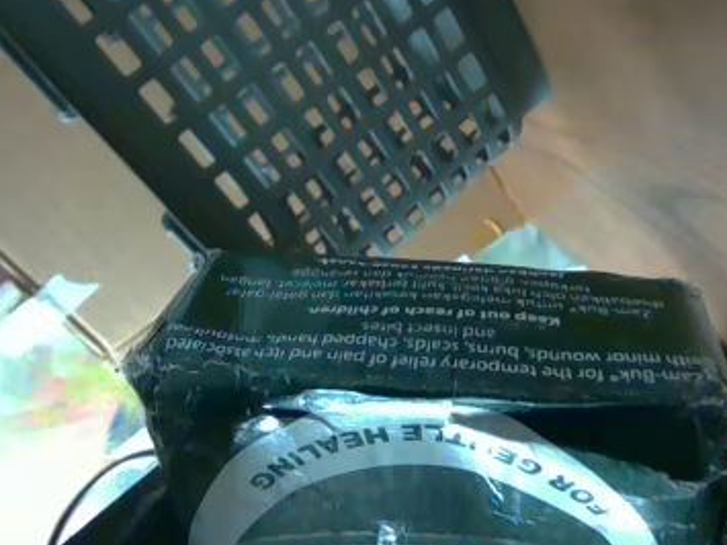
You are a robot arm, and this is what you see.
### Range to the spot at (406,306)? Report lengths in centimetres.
8.1

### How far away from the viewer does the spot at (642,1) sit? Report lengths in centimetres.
30.1

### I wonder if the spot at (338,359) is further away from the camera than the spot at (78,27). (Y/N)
N

